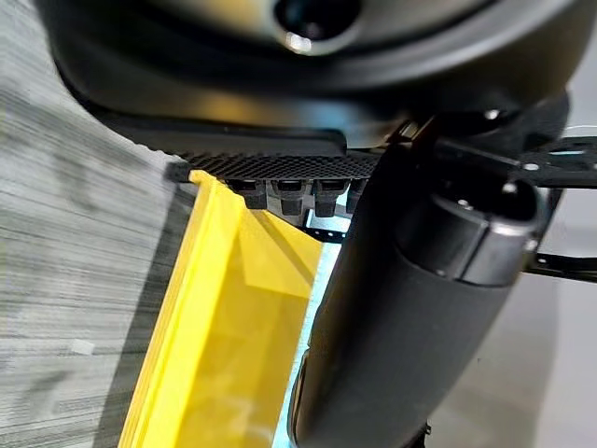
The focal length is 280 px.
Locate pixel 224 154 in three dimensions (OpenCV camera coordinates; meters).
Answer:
(-0.023, -0.021, 0.074)

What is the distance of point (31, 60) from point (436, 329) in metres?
0.772

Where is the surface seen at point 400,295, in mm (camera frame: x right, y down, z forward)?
(20, 14, 65)

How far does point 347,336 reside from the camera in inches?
2.95

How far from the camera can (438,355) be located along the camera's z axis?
6.9 cm

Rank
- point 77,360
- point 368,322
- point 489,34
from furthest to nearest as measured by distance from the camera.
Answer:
1. point 77,360
2. point 368,322
3. point 489,34

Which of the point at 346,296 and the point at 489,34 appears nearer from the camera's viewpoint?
the point at 489,34

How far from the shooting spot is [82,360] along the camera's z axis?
62.4 cm

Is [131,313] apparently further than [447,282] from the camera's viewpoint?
Yes

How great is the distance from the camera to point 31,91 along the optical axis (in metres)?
0.504

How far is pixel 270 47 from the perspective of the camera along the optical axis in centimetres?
4.6

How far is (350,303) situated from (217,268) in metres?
0.592

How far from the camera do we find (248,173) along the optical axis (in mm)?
98

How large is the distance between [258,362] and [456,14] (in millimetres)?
831

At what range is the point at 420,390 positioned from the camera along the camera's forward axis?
0.074 meters

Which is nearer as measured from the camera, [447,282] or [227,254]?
[447,282]

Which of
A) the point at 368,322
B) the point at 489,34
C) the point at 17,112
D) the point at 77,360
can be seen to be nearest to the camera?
the point at 489,34

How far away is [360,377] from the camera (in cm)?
7.6

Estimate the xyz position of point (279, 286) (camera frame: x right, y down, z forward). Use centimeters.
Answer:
(-9.4, 14.5, 78.8)

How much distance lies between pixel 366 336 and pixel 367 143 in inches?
1.89

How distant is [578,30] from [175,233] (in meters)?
0.826

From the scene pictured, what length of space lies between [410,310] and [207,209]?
1.907 feet

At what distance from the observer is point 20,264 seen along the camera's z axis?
0.525 meters
